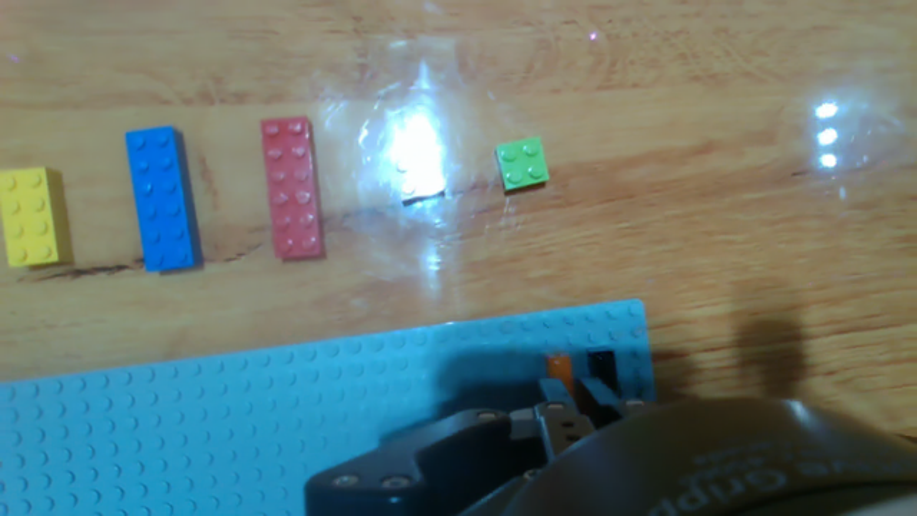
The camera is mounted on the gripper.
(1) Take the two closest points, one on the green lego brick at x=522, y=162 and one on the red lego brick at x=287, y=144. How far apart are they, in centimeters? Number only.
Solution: 6
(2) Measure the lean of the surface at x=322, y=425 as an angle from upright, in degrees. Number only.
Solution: 88
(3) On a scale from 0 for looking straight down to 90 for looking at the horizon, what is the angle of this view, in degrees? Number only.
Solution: 3
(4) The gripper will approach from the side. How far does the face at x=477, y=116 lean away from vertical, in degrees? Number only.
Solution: 90
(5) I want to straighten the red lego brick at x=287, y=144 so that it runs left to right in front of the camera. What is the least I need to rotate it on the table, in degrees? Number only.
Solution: 84
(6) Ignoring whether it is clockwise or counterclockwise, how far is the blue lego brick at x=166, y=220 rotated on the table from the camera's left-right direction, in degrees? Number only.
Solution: 81
